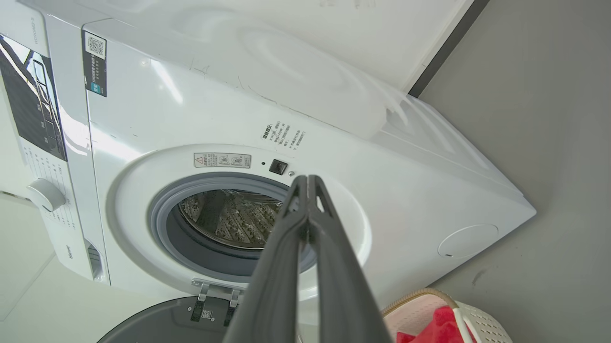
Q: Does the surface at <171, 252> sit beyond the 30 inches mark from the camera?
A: no
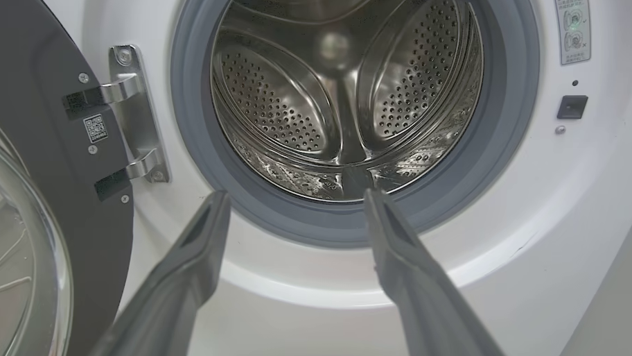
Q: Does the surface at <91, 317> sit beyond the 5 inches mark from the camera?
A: yes
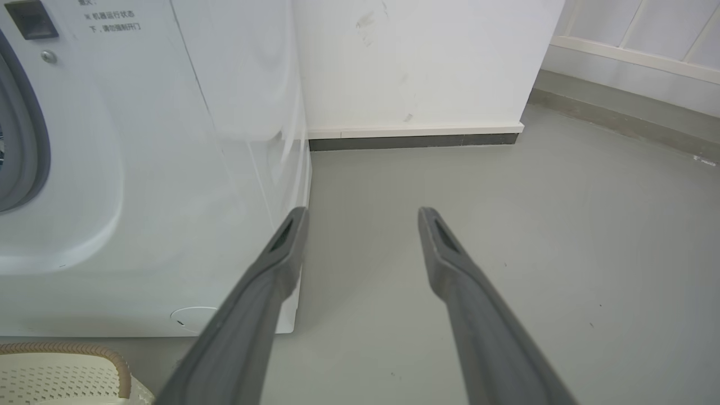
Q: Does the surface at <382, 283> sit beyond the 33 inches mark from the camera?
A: no
